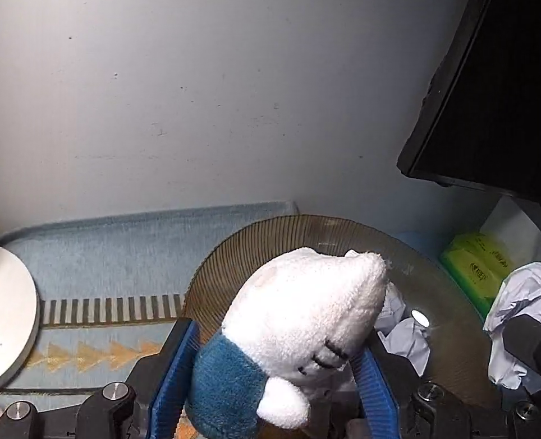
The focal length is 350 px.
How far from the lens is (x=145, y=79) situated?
10.04 inches

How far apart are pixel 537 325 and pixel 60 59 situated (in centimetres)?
34.7

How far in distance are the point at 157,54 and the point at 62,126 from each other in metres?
0.103

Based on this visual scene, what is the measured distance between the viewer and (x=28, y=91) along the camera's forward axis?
0.217m

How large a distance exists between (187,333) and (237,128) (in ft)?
0.804

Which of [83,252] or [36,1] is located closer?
[36,1]

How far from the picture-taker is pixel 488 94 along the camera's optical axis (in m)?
0.235

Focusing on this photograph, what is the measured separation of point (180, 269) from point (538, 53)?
40.7 cm

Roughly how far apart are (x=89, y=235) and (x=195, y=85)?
0.183 metres

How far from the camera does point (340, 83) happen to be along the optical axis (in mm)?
317

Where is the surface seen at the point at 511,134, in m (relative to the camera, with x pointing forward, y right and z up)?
(0.275, 0.239, 0.087)

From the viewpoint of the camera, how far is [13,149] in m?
0.241

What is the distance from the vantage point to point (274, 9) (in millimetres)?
251

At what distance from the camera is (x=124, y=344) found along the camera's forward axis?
0.253m

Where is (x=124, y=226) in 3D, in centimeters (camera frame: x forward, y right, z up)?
(33.5, -15.0, -0.6)

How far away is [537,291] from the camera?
12.7 centimetres

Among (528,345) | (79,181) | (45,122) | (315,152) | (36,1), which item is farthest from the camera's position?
(315,152)

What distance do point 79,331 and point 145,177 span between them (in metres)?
0.154

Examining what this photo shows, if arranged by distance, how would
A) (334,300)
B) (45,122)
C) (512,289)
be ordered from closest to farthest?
(334,300), (512,289), (45,122)

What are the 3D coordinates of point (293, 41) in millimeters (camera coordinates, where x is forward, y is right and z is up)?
(276, 20, 157)

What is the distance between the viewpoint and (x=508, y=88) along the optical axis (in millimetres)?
235

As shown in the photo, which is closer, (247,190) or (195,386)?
(195,386)

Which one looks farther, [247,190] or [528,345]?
[247,190]
